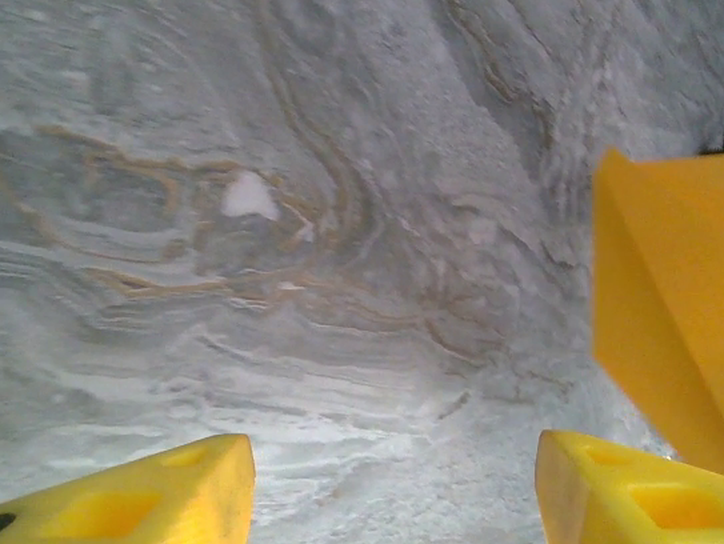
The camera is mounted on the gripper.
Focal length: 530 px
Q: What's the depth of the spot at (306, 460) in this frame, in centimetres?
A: Approx. 21.4 centimetres
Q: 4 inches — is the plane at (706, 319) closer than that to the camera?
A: Nope
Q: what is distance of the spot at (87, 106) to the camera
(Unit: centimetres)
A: Approx. 16.3 centimetres
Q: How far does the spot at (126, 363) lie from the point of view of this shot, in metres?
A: Approx. 0.172 metres
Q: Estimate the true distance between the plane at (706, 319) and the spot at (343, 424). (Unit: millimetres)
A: Approx. 160 millimetres
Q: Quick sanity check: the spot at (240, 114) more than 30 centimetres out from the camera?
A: Nope
